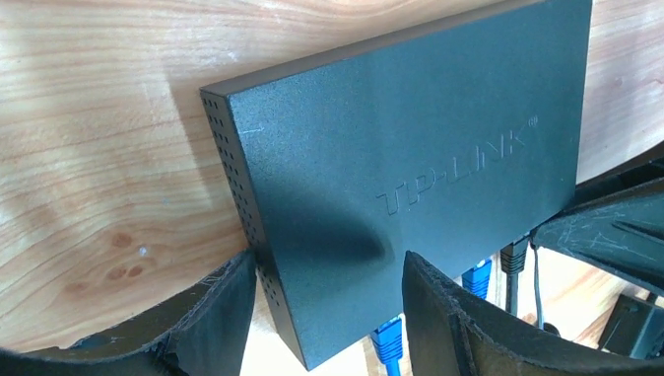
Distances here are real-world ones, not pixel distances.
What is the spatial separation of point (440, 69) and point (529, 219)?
9.2 centimetres

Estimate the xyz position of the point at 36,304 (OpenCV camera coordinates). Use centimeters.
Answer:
(-8.4, 3.3, 11.8)

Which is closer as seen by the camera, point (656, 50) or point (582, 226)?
point (582, 226)

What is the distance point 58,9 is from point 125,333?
0.08 m

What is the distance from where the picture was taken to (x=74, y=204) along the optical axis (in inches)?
4.62

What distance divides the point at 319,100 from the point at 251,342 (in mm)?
97

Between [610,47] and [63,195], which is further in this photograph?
[610,47]

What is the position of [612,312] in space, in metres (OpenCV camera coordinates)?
(0.233, 0.103, 0.347)

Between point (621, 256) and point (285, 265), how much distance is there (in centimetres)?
17.4

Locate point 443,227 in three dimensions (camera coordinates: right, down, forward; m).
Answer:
(0.043, 0.015, 0.165)

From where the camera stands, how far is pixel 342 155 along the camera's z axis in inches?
5.20

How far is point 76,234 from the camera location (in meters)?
0.12

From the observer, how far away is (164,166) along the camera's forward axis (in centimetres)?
12.8

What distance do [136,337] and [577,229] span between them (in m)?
0.20

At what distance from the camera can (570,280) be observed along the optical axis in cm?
29.3

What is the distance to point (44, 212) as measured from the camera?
4.49 inches

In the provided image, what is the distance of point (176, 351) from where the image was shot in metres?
0.07

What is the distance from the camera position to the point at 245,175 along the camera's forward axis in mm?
120

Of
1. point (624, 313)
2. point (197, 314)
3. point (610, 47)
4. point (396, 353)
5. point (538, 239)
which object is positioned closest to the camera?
point (197, 314)

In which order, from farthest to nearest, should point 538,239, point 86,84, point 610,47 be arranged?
point 610,47, point 538,239, point 86,84

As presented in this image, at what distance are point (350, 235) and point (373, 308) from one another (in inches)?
1.34

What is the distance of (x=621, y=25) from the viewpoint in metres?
0.24

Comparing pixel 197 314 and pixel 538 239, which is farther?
pixel 538 239
